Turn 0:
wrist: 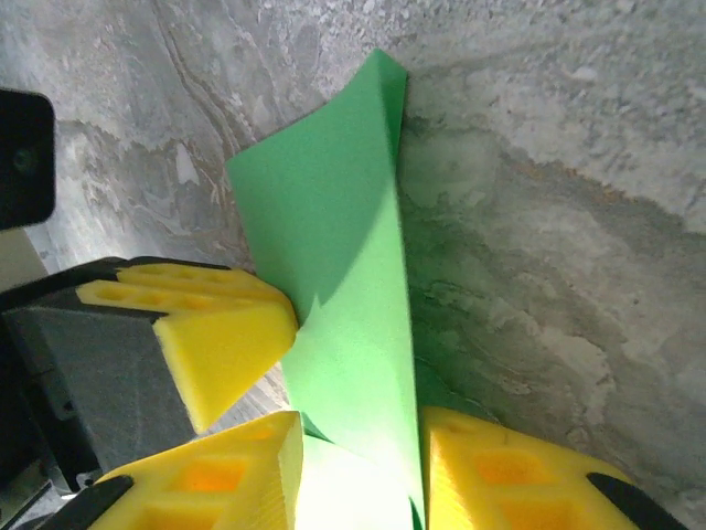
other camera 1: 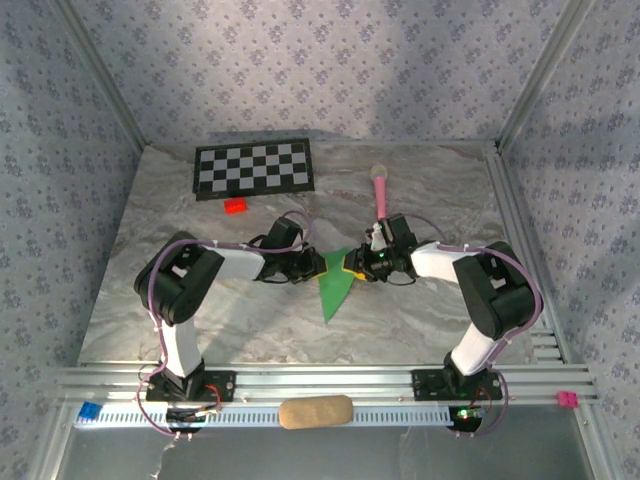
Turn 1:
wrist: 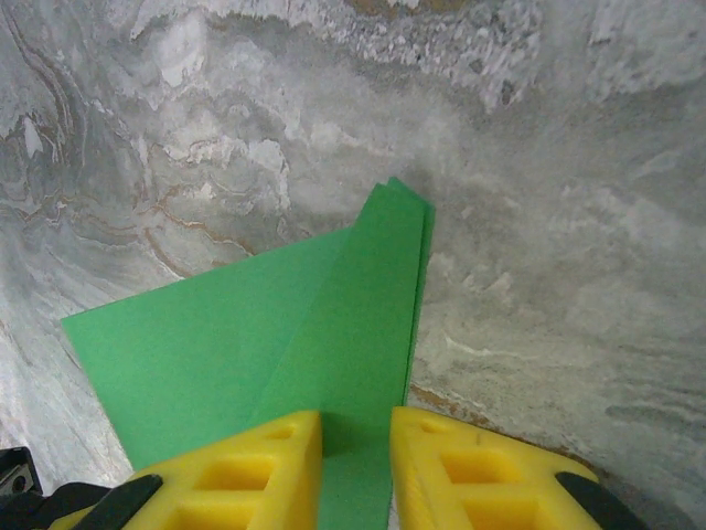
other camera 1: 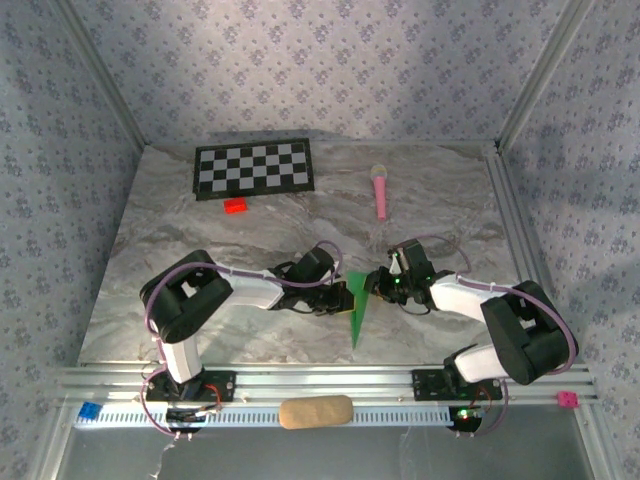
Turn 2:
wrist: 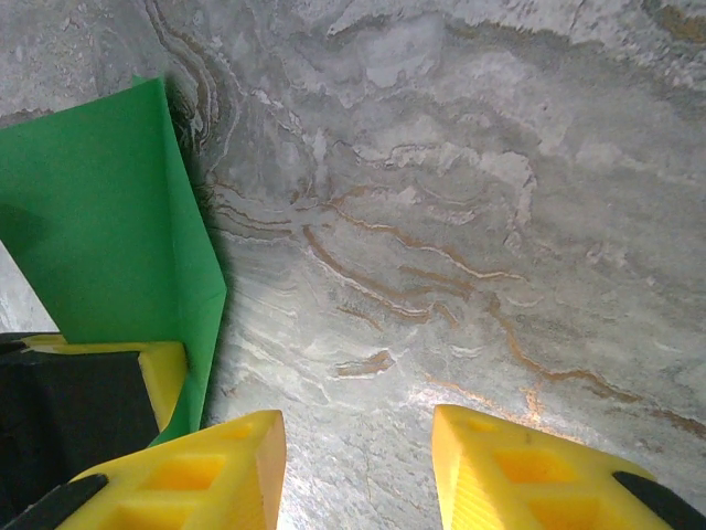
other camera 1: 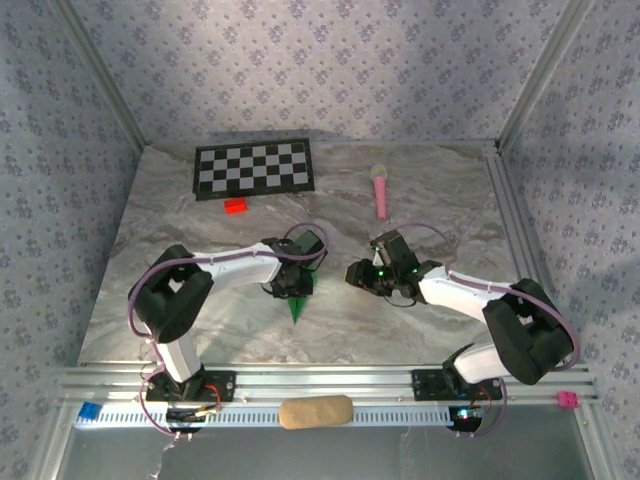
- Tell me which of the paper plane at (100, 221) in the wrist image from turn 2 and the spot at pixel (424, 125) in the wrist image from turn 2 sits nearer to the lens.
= spot at pixel (424, 125) in the wrist image from turn 2
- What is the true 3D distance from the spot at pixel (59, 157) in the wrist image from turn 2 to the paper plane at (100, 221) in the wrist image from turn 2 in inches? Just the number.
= 1.1
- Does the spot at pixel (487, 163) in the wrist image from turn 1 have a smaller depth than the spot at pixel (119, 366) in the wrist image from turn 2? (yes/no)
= Yes
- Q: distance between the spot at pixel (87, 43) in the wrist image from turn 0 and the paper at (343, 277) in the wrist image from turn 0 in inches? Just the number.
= 9.0
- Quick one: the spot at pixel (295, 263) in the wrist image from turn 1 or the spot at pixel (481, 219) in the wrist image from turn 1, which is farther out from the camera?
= spot at pixel (295, 263) in the wrist image from turn 1
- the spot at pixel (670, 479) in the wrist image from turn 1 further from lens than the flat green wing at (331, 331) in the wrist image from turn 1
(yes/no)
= No
